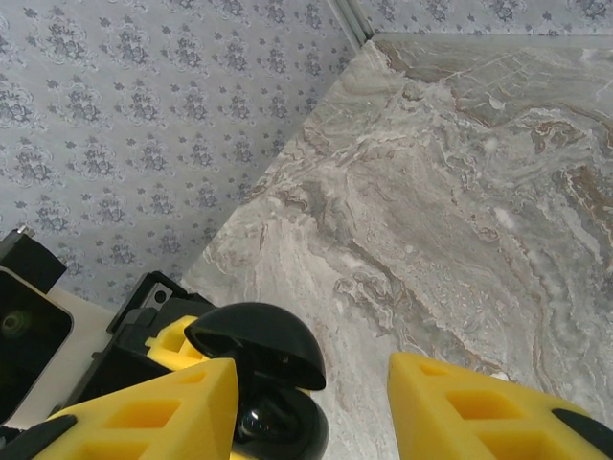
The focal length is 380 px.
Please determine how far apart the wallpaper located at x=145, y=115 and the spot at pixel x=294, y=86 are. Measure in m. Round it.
Roughly 0.30 metres
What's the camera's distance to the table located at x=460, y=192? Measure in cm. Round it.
Roughly 47 centimetres
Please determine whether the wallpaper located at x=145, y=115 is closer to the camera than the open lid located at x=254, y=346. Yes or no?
No
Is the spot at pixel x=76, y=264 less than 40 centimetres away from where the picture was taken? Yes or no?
No
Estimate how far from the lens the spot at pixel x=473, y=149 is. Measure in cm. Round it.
Roughly 49 centimetres
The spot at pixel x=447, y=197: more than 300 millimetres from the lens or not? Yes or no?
Yes
